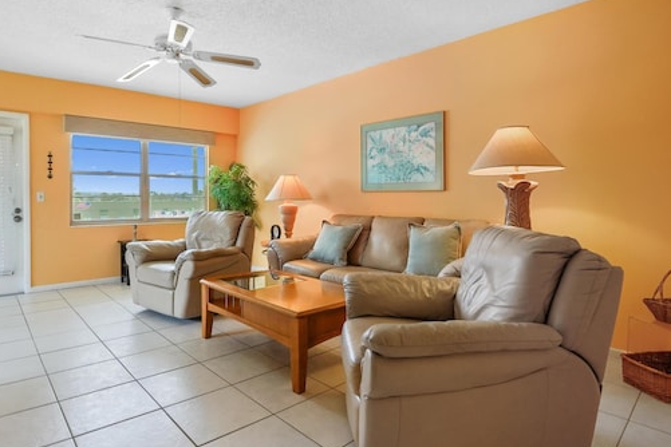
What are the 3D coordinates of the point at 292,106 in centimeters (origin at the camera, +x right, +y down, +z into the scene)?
(-57, -152, 520)

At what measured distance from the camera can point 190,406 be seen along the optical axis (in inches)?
77.4

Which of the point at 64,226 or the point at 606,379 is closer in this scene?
the point at 606,379

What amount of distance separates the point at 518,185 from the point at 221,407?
2250 millimetres

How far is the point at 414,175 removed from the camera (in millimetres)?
3965

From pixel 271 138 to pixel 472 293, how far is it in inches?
167

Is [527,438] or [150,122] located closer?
[527,438]

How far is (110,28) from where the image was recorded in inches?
124

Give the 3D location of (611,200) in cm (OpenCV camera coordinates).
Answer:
(187, -16, 289)

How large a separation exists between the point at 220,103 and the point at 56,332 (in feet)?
12.7

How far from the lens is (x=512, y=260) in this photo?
1.64 metres

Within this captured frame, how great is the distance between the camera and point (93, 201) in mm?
4800

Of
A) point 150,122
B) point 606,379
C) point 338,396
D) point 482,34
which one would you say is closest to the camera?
point 338,396

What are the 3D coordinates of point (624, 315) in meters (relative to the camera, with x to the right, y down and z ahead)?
(1.96, 0.63, 2.87)

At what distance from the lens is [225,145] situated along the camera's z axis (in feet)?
20.0

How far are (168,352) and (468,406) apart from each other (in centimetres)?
206

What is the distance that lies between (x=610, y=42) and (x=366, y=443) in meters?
3.05

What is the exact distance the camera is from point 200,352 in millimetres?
2656

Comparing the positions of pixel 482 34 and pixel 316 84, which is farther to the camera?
pixel 316 84

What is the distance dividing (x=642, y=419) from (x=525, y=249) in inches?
48.9

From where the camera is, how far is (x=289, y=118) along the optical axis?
523 centimetres

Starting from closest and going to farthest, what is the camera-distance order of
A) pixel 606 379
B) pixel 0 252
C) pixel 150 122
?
1. pixel 606 379
2. pixel 0 252
3. pixel 150 122

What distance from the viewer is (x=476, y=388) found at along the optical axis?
1384 millimetres
